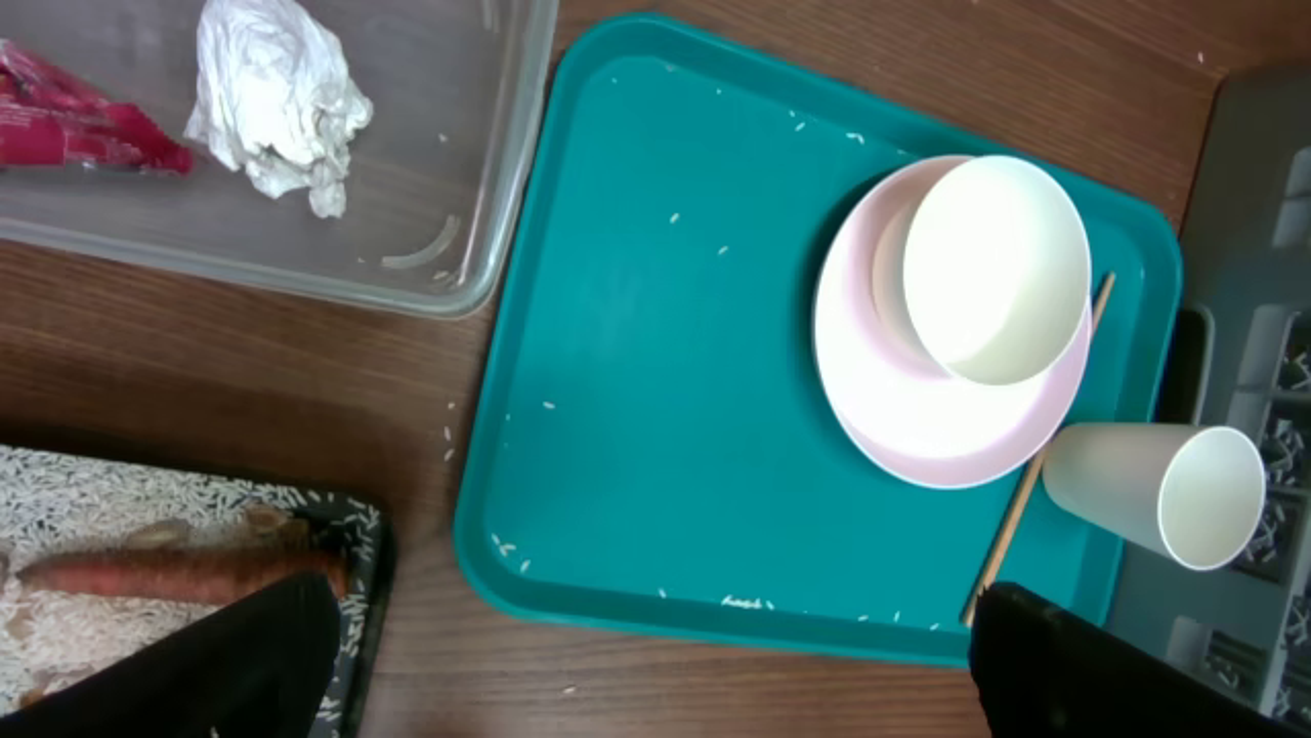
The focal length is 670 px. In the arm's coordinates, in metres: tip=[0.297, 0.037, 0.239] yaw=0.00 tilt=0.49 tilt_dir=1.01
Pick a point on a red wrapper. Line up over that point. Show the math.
Red wrapper: at (60, 113)
Going straight down, the gripper lands at: (519, 414)
Offset right in the picture ≈ -0.170 m
Offset up in the picture ≈ 0.118 m
Picture right, in the arm's axes = (cos(yaw), sin(yaw)) = (cos(0.00), sin(0.00)) = (1.000, 0.000)
Picture up, in the arm's axes = (-sin(yaw), cos(yaw)) = (0.000, 1.000)
Move = offset right × picture right + offset up × picture up = -0.170 × (1.000, 0.000) + 0.118 × (0.000, 1.000) = (-0.170, 0.118) m
Goal = tip + move = (0.297, 0.037) + (-0.170, 0.118) = (0.127, 0.155) m
Distance to move = √((-0.170)² + 0.118²) = 0.207 m
Lined up already (within 0.02 m)? 0.207 ≥ 0.02, so no
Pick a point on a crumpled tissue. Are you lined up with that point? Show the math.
Crumpled tissue: at (277, 93)
Going straight down, the gripper lands at: (519, 414)
Offset right in the picture ≈ -0.097 m
Offset up in the picture ≈ 0.131 m
Picture right, in the arm's axes = (cos(yaw), sin(yaw)) = (cos(0.00), sin(0.00)) = (1.000, 0.000)
Picture up, in the arm's axes = (-sin(yaw), cos(yaw)) = (0.000, 1.000)
Move = offset right × picture right + offset up × picture up = -0.097 × (1.000, 0.000) + 0.131 × (0.000, 1.000) = (-0.097, 0.131) m
Goal = tip + move = (0.297, 0.037) + (-0.097, 0.131) = (0.200, 0.168) m
Distance to move = √((-0.097)² + 0.131²) = 0.163 m
Lined up (within 0.02 m)? 0.163 ≥ 0.02, so no
